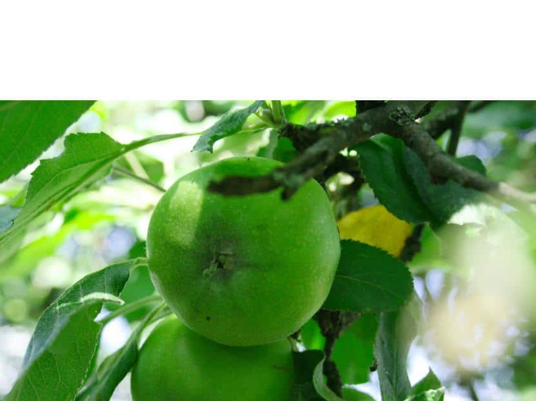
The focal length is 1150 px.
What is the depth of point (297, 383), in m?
0.47
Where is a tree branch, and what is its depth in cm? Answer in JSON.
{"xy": [321, 148], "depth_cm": 31.4}
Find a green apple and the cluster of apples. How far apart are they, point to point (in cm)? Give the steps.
Green apple: pixel (242, 255), depth ≈ 40.8 cm
Cluster of apples: pixel (234, 324), depth ≈ 41.9 cm
Difference in the image plane ≈ 2.5 cm
Depth difference = 41.9 - 40.8 = 1.1 cm
Total distance = sqrt(difference in the image plane^2 + depth difference^2) = sqrt(2.5^2 + 1.1^2) = 2.7 cm
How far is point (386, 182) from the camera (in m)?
0.47
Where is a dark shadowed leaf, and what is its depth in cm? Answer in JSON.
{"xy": [393, 356], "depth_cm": 47.5}
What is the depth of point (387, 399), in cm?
46.7
